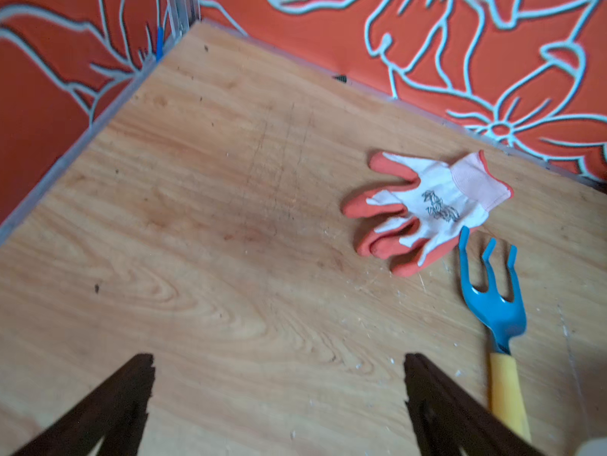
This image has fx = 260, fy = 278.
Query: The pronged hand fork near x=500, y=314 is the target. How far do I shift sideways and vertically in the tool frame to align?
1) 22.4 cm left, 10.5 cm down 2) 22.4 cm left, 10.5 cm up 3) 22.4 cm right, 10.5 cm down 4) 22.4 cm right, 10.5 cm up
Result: 3
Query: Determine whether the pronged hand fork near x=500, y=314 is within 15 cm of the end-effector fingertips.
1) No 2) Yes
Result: 1
